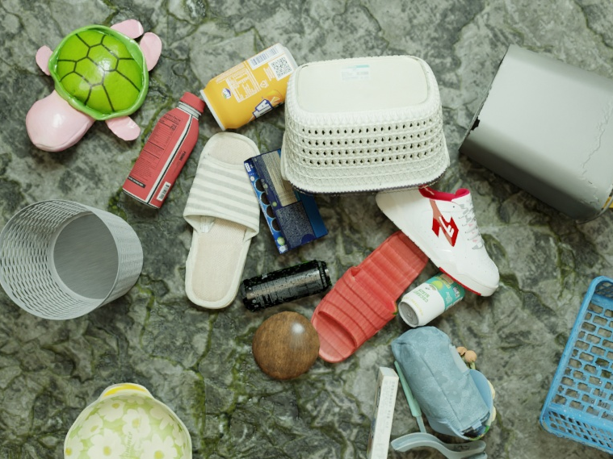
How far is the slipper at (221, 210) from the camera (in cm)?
113.2
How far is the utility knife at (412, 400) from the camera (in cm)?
119.5
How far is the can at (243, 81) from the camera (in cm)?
110.5
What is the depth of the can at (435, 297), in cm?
114.7
